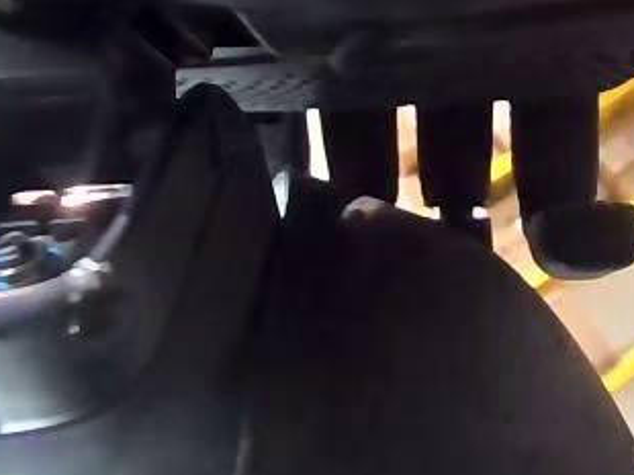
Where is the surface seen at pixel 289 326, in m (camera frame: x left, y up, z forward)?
(0.003, -0.011, 0.074)

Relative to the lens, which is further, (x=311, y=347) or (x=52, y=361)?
(x=311, y=347)

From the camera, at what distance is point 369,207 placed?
95mm

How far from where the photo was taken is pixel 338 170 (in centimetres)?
13.2

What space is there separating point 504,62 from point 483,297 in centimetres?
3.0

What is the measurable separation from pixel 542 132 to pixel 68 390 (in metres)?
0.109

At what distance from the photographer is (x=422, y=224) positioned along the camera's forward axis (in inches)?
3.63

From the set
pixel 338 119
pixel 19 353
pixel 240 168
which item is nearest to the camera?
pixel 19 353

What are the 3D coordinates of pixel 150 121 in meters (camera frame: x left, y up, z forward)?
(0.017, 0.011, 0.062)

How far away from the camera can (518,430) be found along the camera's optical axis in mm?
67

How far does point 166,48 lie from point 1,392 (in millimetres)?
38

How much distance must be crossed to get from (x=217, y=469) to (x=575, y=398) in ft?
0.136

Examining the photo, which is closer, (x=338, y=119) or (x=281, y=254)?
(x=281, y=254)

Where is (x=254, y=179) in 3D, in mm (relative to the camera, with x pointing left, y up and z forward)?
(7, 7, 74)

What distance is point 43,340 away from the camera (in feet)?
0.157

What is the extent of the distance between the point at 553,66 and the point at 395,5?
27mm

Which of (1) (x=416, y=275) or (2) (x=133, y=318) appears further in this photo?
(1) (x=416, y=275)

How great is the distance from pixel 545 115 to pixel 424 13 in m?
0.079

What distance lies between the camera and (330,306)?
0.077 m

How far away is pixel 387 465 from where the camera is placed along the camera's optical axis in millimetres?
63

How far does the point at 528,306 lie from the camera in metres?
0.082

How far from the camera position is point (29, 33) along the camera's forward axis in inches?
2.31

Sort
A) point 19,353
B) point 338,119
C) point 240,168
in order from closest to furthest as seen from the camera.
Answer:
point 19,353, point 240,168, point 338,119
